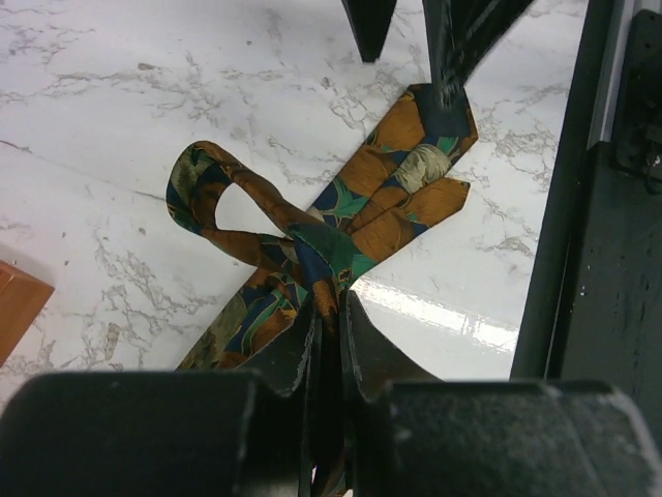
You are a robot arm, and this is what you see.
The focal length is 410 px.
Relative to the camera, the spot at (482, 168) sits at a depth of 37.1 cm.
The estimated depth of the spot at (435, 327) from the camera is 32.8 cm.
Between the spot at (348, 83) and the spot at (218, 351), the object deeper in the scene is the spot at (348, 83).
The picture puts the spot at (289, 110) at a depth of 36.6 cm.
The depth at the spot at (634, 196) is 37.7 cm.
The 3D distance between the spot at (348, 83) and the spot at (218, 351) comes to 26.4 cm.
